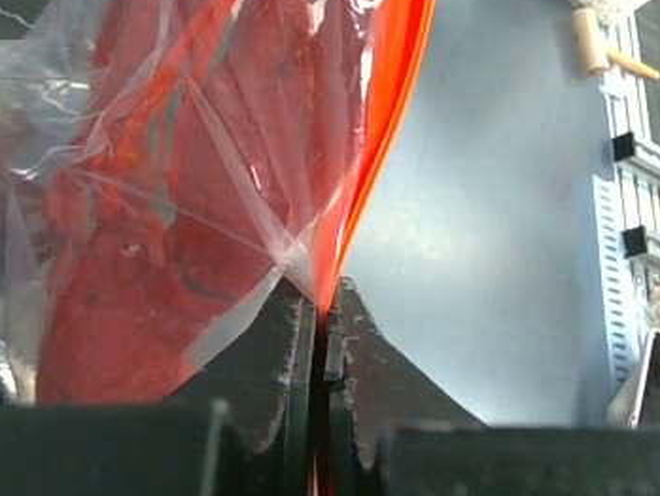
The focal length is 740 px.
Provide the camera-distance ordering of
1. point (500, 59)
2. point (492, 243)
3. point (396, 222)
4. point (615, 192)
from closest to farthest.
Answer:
point (396, 222), point (492, 243), point (500, 59), point (615, 192)

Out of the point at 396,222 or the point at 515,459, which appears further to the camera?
the point at 396,222

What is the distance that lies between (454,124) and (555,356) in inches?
8.85

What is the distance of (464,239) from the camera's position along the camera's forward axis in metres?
0.627

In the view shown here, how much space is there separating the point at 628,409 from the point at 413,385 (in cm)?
65.3

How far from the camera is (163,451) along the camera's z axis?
3.4 centimetres

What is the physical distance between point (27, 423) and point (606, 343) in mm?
739

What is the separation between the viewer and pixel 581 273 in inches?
28.19

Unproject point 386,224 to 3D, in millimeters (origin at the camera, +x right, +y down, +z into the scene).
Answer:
(44, -19, 577)

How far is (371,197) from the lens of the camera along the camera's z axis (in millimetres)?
575

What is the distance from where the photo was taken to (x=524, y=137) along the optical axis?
715mm

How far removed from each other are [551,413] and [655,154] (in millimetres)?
351

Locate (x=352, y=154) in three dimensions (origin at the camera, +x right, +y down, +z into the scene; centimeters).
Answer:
(0.4, -1.6, 12.7)

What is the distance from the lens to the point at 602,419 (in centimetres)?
68.0

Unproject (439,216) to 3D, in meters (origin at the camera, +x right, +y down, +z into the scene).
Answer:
(0.091, -0.027, 0.616)

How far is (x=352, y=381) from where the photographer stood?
0.289ft

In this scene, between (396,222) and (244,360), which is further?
(396,222)

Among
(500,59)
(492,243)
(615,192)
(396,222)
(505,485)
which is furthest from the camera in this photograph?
(615,192)

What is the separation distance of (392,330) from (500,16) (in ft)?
1.234

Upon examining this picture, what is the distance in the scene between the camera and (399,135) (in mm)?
611

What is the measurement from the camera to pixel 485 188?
25.95 inches

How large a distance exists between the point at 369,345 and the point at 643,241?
0.728m

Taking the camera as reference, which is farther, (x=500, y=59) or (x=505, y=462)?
(x=500, y=59)
